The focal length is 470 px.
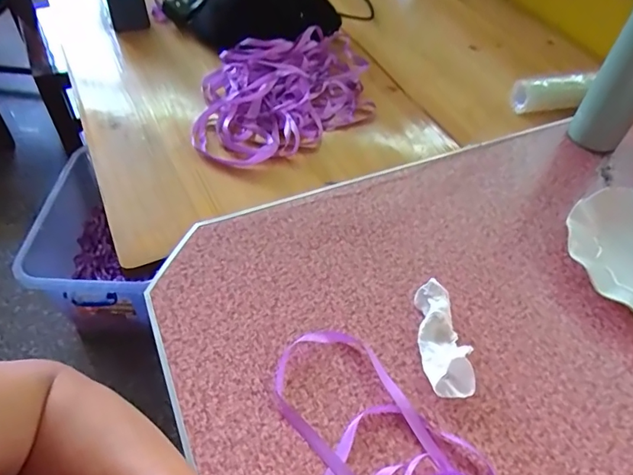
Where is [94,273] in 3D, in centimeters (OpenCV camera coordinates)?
(-55.5, 8.9, 117.9)

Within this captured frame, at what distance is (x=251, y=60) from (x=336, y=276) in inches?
14.48

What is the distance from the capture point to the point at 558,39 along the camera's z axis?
851 mm

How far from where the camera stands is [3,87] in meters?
1.849

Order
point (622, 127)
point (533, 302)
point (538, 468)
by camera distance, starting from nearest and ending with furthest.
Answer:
point (538, 468) < point (533, 302) < point (622, 127)

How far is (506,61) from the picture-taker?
0.781 meters

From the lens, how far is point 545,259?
0.496 metres

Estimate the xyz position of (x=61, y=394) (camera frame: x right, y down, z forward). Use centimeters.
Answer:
(-17.0, 10.4, 31.3)

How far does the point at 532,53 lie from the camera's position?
809 mm

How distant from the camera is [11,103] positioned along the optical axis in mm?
1754

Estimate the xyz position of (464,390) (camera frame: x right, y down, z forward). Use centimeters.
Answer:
(12.2, 12.6, 38.9)

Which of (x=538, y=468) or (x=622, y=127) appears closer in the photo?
(x=538, y=468)

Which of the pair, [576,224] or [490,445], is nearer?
[490,445]

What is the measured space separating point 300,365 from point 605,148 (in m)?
0.477

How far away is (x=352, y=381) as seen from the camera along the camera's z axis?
0.405 metres

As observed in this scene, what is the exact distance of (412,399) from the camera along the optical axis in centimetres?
39.7

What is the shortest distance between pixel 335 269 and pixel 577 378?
0.239m

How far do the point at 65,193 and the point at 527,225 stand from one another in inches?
43.58

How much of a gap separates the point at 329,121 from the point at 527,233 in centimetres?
29.7

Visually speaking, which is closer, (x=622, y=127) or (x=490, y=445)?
(x=490, y=445)

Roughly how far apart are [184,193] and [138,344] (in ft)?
2.193

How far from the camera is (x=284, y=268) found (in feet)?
1.563

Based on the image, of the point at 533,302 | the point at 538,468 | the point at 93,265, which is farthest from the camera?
the point at 93,265
